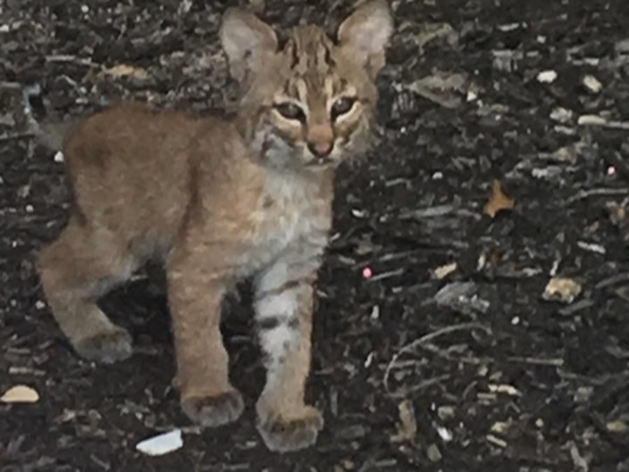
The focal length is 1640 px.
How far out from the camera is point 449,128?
406 centimetres

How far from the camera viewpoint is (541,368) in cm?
333

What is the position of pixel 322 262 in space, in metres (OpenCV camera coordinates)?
(0.02, 0.06, 3.51)

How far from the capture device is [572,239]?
12.1 feet

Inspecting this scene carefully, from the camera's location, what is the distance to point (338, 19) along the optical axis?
15.0 ft

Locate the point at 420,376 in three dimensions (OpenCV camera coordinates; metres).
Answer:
(0.21, 0.29, 3.32)

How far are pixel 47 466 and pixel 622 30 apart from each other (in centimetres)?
211

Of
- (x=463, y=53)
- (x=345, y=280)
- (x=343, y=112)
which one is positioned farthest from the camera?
(x=463, y=53)

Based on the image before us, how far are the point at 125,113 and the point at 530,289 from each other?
0.95m

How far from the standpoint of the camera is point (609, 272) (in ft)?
11.7

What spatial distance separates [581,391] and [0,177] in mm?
1494

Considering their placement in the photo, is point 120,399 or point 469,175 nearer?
point 120,399

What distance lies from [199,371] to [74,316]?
357mm

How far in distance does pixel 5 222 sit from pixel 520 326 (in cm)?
120

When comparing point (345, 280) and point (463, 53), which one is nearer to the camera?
point (345, 280)

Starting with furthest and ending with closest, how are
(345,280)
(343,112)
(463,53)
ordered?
(463,53)
(345,280)
(343,112)

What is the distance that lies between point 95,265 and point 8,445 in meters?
0.41

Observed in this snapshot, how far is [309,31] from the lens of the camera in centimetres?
307

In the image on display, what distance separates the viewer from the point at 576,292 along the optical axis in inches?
139

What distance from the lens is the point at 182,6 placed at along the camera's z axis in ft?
15.2

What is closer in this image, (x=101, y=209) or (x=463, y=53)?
(x=101, y=209)

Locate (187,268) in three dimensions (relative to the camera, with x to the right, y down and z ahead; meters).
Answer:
(-0.24, 0.06, 3.12)

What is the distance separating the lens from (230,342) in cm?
342
